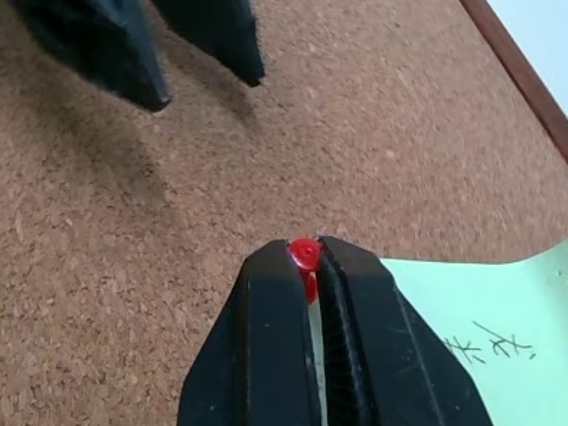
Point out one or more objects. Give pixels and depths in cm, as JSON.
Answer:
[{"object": "red pushpin", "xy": [302, 252], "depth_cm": 9.2}]

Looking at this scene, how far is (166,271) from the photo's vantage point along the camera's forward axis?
5.83 inches

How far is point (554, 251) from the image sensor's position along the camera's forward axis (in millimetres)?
218

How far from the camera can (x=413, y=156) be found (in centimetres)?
21.4

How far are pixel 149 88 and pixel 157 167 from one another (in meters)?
0.025

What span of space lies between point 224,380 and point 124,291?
0.266 feet

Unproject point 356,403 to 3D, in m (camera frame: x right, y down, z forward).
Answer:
(0.008, 0.022, 0.065)

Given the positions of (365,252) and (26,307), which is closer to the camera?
(365,252)

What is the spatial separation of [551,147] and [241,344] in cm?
23.0

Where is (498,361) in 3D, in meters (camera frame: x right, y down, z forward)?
(0.062, 0.044, 0.170)

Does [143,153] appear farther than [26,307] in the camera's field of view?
Yes

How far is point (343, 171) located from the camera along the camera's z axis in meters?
0.194

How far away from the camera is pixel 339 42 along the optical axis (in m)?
0.234

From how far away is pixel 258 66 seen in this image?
0.186 metres

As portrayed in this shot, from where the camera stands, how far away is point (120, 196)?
0.505 ft

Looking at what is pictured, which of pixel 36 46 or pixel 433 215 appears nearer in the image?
pixel 36 46

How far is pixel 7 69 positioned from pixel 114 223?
59 mm

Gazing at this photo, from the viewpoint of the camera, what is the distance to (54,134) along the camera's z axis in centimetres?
15.5
